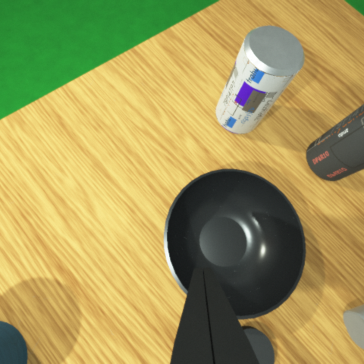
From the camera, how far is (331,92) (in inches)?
15.50

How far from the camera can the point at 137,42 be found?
1383 mm

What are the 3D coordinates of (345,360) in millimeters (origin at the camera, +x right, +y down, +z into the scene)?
(186, 203, 267)

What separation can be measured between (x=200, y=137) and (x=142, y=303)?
0.222 m

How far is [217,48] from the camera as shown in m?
0.394

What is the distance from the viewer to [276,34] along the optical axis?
0.246 m

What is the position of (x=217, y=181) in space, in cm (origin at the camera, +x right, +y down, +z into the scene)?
(4.2, 0.0, 28.1)

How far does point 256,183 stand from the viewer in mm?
277

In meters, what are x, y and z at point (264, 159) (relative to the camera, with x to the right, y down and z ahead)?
(0.118, -0.032, 0.337)

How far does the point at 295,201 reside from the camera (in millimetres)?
322

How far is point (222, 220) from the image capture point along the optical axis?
298mm

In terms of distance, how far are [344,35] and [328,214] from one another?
1.171ft

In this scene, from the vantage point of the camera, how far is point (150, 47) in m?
0.377

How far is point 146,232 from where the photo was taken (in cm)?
28.6

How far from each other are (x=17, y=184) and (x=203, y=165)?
229mm
